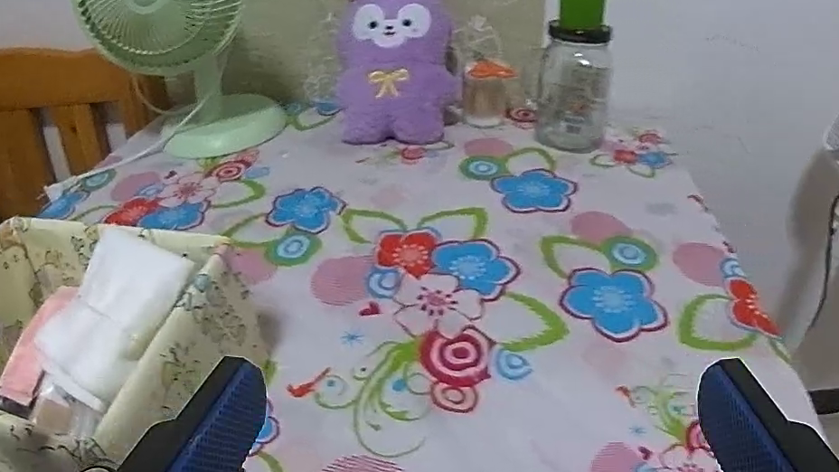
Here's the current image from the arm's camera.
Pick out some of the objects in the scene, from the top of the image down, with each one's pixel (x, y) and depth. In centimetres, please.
1. glass jar: [576, 64]; 60.0 cm
2. small orange-lidded jar: [485, 92]; 67.9 cm
3. white folded towel: [130, 284]; 23.7 cm

